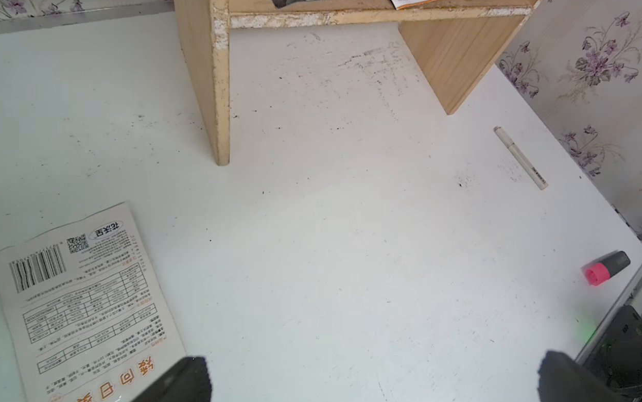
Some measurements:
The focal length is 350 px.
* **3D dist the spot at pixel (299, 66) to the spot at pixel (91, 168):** 29.9 centimetres
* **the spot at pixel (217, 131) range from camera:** 39.3 centimetres
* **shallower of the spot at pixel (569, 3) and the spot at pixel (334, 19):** The spot at pixel (334, 19)
